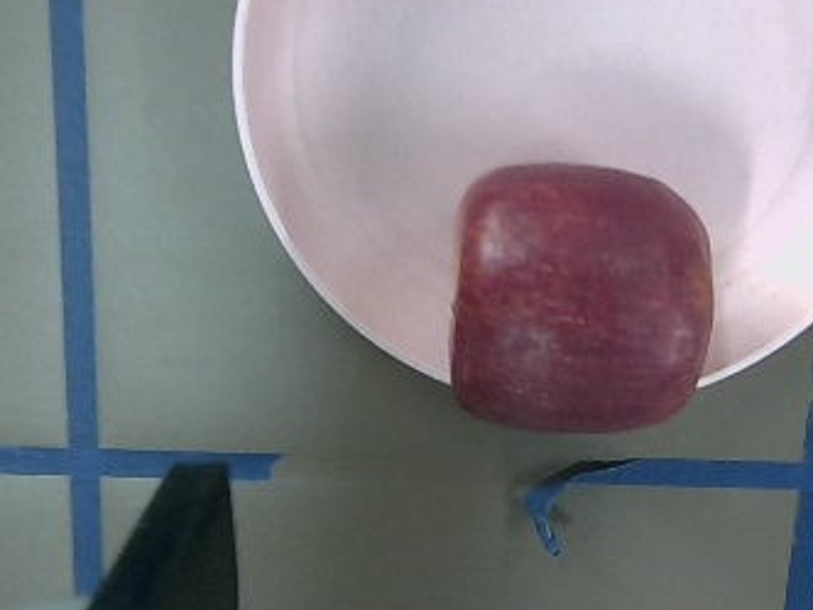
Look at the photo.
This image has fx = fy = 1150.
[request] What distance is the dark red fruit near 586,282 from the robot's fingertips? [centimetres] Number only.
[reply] 12.4
